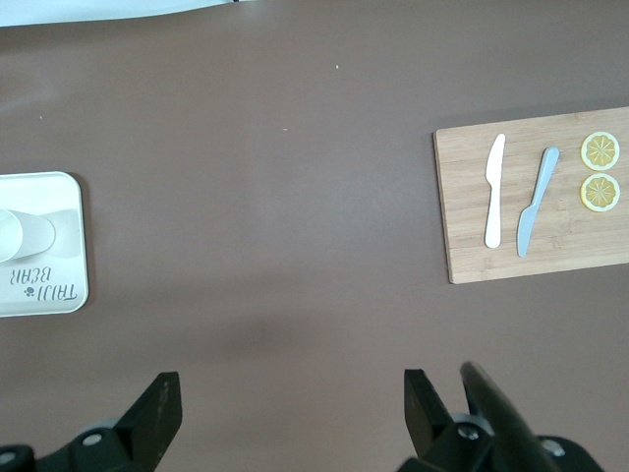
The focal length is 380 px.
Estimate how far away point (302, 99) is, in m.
0.588
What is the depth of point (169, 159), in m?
0.591
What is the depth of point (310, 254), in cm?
59.4
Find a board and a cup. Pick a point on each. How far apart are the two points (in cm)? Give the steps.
Board: pixel (573, 236), depth ≈ 58.2 cm
Cup: pixel (27, 235), depth ≈ 52.1 cm
Offset in the image plane ≈ 79.8 cm
Depth offset = 58.2 - 52.1 = 6.1 cm
Distance = sqrt(offset in the image plane^2 + depth offset^2) = sqrt(79.8^2 + 6.1^2) = 80.0 cm
